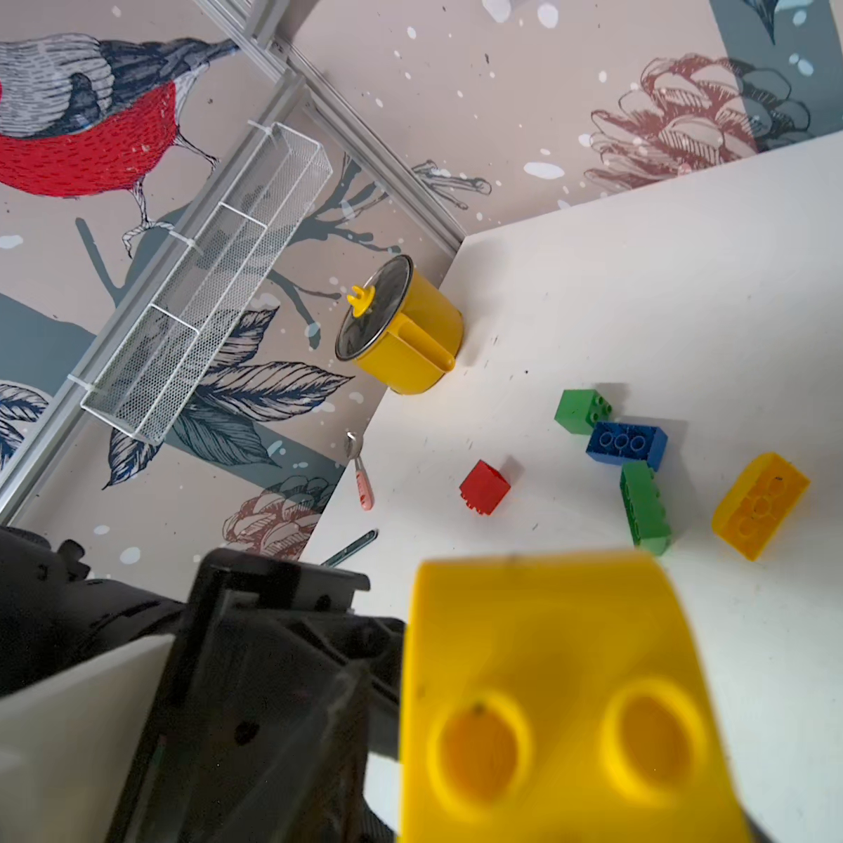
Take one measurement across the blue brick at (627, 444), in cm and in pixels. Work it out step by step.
Real span: about 6.7 cm
Edge pixels: (590, 438), (664, 450)
Span in pixels = sqrt((664 - 590)^2 + (450 - 438)^2) = 75 px
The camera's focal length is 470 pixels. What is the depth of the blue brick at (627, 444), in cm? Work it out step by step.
Depth = focal length * real span / span in pixels = 470 * 6.7 / 75 = 42.0 cm
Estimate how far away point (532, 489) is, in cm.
48.9
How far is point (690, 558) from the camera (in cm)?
35.3
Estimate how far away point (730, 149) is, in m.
0.531
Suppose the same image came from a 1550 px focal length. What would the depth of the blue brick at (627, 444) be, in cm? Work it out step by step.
Depth = focal length * real span / span in pixels = 1550 * 6.7 / 75 = 138.5 cm
